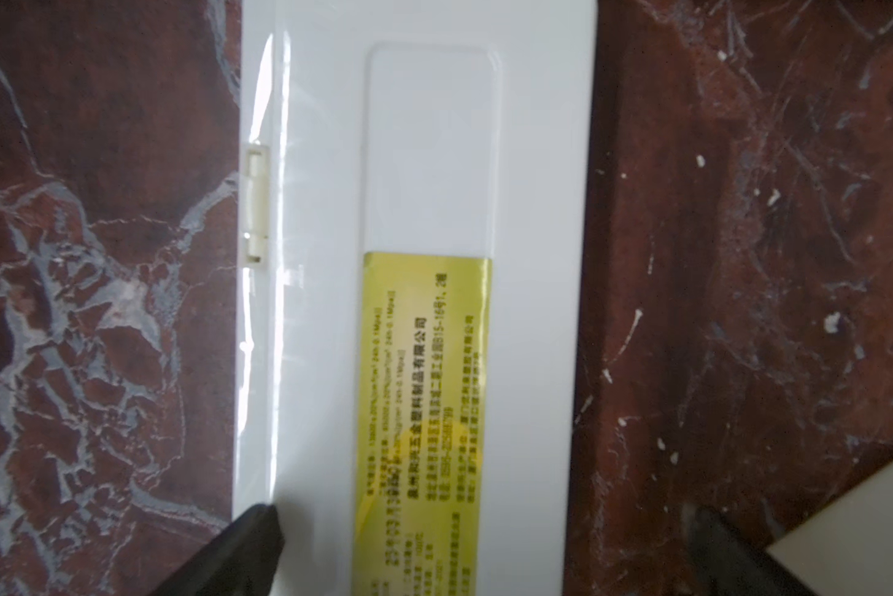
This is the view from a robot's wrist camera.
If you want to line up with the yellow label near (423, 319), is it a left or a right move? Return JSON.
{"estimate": "left"}
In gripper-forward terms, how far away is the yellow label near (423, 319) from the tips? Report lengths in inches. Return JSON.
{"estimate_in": 0.8}
